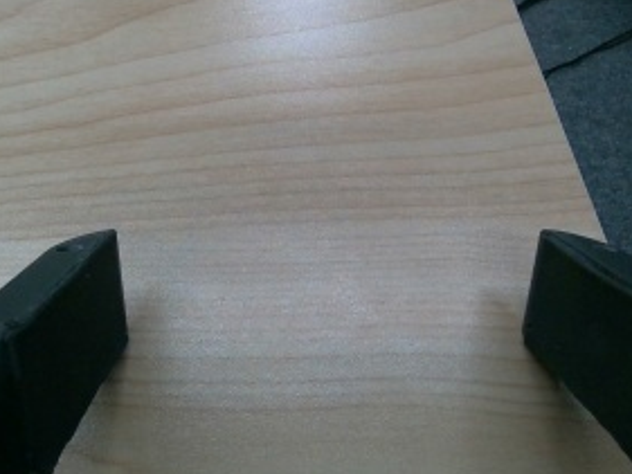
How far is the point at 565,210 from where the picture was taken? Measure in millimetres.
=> 118 millimetres
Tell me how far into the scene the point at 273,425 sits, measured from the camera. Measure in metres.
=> 0.093 metres
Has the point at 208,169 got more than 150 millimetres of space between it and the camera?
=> no
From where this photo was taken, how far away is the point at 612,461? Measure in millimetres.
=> 94 millimetres
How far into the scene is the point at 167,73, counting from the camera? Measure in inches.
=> 5.2 inches
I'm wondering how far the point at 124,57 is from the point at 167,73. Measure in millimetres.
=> 14 millimetres
